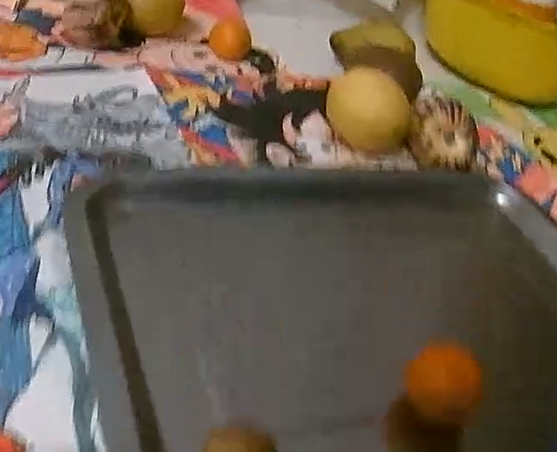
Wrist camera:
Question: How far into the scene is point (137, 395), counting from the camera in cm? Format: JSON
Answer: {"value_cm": 21.9}

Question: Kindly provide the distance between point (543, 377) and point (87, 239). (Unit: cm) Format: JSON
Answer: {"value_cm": 23.2}

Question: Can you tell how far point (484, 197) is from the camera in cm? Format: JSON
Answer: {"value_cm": 41.1}

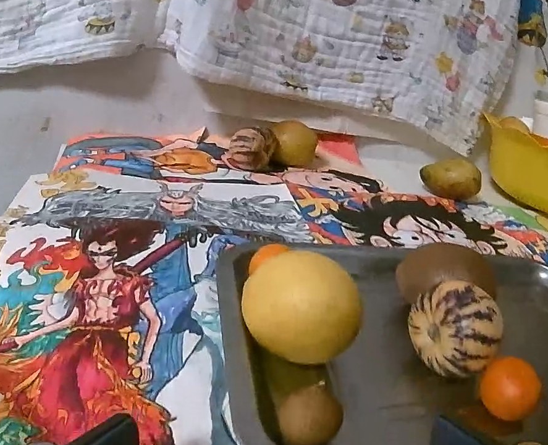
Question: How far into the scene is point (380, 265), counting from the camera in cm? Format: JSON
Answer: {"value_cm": 33.4}

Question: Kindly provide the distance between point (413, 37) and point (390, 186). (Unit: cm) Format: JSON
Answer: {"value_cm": 21.0}

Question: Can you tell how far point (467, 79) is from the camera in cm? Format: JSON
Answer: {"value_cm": 58.3}

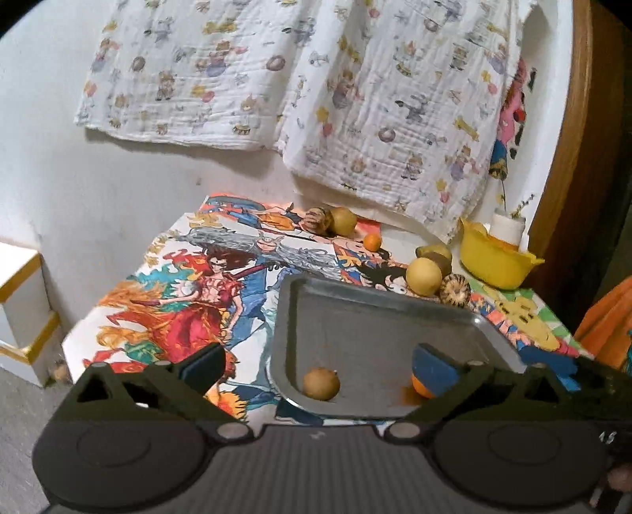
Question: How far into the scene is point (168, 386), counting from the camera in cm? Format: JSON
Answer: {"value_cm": 7.5}

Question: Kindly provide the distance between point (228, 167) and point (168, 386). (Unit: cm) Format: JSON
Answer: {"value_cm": 57.2}

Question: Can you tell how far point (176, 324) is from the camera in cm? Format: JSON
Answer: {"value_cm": 23.6}

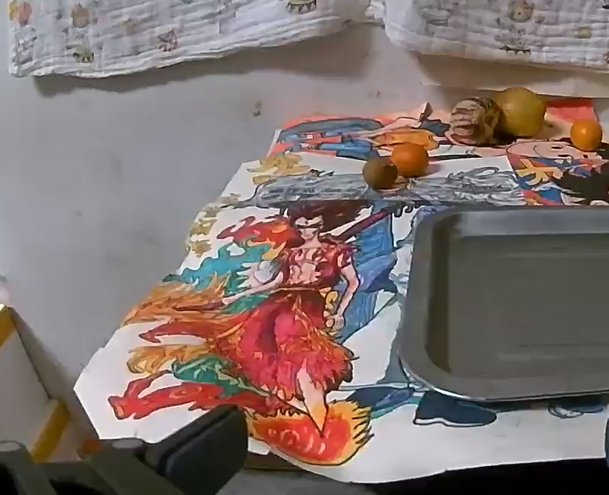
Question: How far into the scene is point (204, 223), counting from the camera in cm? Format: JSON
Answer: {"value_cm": 41.3}

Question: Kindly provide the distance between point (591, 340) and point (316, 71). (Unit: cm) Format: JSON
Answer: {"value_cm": 49.8}

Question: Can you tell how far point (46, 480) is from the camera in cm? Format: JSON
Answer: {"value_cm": 8.0}

